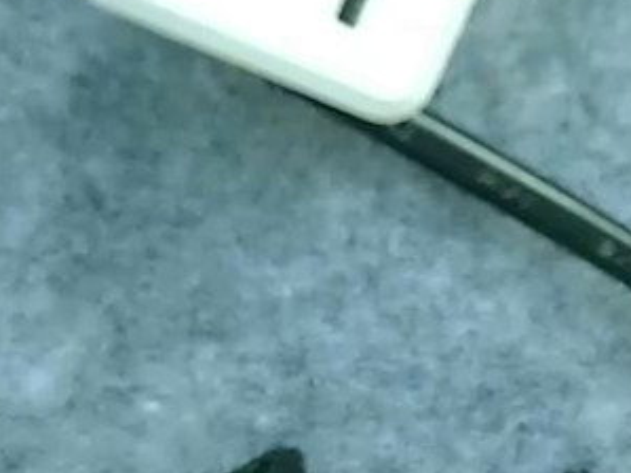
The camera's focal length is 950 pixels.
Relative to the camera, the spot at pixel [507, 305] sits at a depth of 12.3 cm.
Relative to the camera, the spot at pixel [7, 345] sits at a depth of 13.1 cm.
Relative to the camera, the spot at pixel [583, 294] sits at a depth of 12.1 cm.
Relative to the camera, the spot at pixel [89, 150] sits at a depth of 12.1 cm.
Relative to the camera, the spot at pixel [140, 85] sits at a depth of 11.8 cm.
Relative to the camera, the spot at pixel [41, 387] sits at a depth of 13.3 cm.
